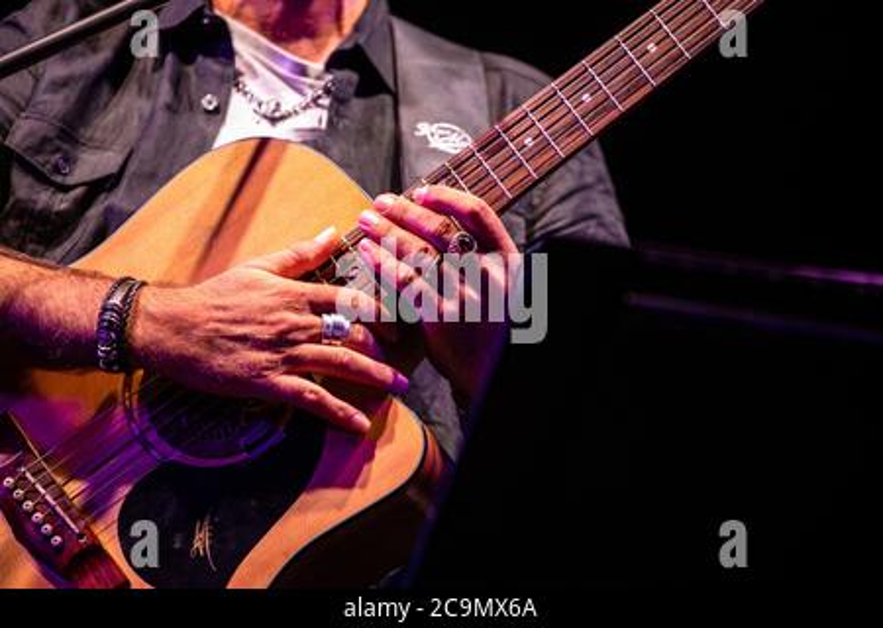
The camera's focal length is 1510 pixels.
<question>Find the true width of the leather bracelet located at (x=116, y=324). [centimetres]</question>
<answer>roughly 1.9 centimetres</answer>
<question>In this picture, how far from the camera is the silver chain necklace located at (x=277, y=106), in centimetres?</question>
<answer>The camera is 122.8 centimetres from the silver chain necklace located at (x=277, y=106).</answer>
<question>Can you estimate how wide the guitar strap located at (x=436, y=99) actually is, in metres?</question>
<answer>About 0.075 metres.</answer>
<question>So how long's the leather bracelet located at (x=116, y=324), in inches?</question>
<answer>Around 2.5 inches long.</answer>
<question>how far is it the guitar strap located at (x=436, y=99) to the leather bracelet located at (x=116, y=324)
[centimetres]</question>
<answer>Looks like 38.9 centimetres.</answer>
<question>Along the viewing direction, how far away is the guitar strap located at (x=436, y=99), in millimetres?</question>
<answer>About 1274 millimetres.</answer>
